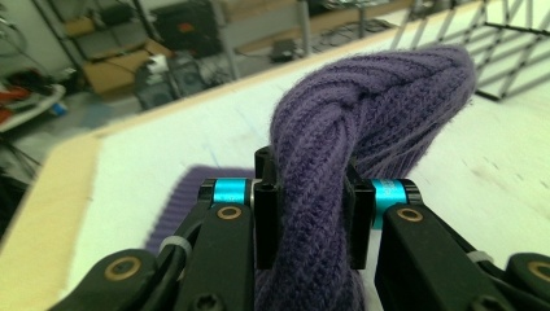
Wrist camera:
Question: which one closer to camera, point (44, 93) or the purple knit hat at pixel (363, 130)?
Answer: the purple knit hat at pixel (363, 130)

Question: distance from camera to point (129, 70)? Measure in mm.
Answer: 2188 mm

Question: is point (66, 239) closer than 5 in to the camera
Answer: no

